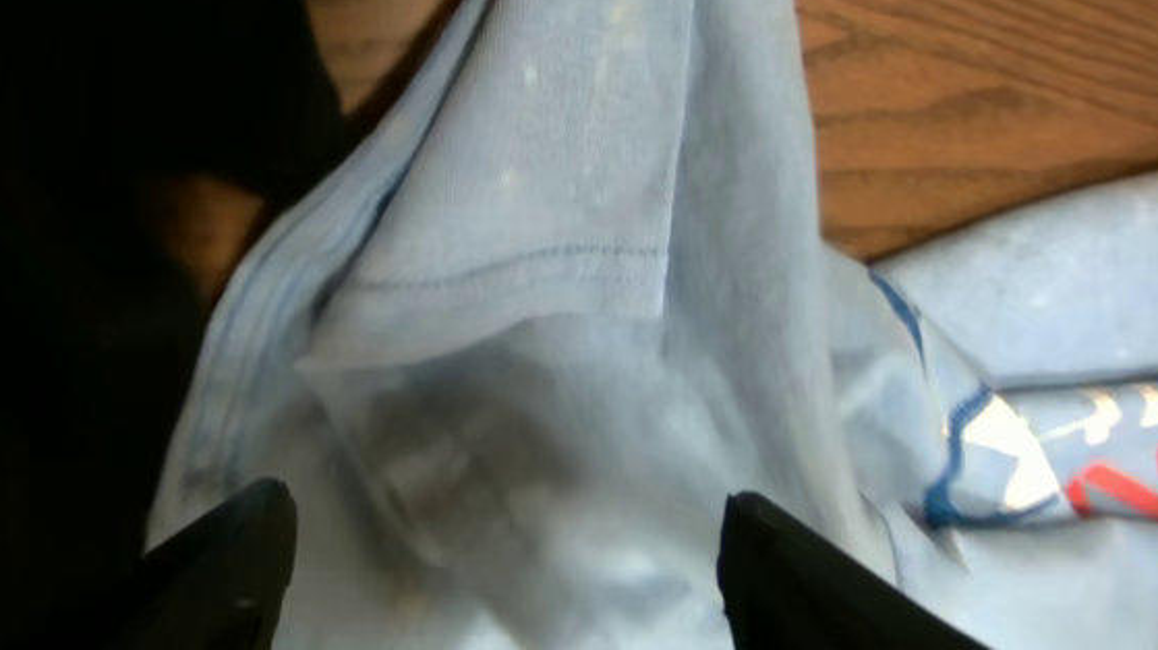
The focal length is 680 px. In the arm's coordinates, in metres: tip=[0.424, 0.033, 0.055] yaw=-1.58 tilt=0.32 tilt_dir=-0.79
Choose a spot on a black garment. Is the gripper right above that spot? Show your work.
Black garment: at (83, 61)
Going straight down, the gripper lands at: (453, 384)
Offset right in the picture ≈ -0.058 m
Offset up in the picture ≈ 0.063 m
Picture right, in the arm's axes = (cos(yaw), sin(yaw)) = (cos(-1.58), sin(-1.58)) = (-0.009, -1.000)
Picture up, in the arm's axes = (-sin(yaw), cos(yaw)) = (1.000, -0.009)
Move = offset right * picture right + offset up * picture up = -0.058 * (-0.009, -1.000) + 0.063 * (1.000, -0.009) = (0.064, 0.057) m
Goal = tip + move = (0.424, 0.033) + (0.064, 0.057) = (0.488, 0.090) m
Distance to move = sqrt(0.064^2 + 0.057^2) = 0.086 m
Lined up (within 0.02 m)? 0.086 >= 0.02, so no
